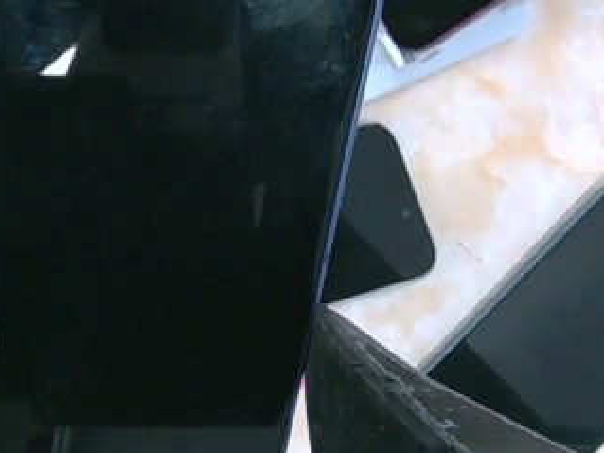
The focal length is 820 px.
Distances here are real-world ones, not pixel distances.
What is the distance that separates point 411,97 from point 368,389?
0.289 m

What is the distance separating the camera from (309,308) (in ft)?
0.479

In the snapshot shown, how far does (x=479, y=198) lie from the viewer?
387 millimetres

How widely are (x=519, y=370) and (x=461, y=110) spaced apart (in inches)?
4.60

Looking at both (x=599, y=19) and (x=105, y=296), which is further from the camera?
(x=599, y=19)

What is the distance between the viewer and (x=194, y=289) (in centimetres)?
14.0

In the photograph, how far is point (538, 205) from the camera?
1.294 feet

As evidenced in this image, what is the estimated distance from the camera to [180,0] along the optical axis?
0.414ft

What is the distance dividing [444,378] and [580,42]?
0.571ft

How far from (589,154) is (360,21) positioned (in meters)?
0.298

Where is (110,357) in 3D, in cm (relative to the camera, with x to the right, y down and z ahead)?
(-3.4, 2.3, 14.1)

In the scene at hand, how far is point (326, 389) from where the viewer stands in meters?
0.135

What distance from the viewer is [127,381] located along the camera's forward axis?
14.3cm

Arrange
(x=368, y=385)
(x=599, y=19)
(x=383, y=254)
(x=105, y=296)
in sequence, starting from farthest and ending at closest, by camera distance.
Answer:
(x=599, y=19) > (x=383, y=254) > (x=105, y=296) > (x=368, y=385)

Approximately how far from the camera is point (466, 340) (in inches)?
14.43

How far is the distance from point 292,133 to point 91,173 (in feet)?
0.110

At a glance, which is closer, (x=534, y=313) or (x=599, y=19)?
(x=534, y=313)

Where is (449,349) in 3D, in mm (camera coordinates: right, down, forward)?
(59, 51, 363)

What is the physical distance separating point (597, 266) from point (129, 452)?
0.288 metres

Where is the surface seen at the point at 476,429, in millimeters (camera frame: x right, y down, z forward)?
(19, 23, 98)

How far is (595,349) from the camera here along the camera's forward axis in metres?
0.381

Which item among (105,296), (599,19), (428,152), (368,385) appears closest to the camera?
(368,385)

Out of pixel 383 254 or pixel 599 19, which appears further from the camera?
pixel 599 19
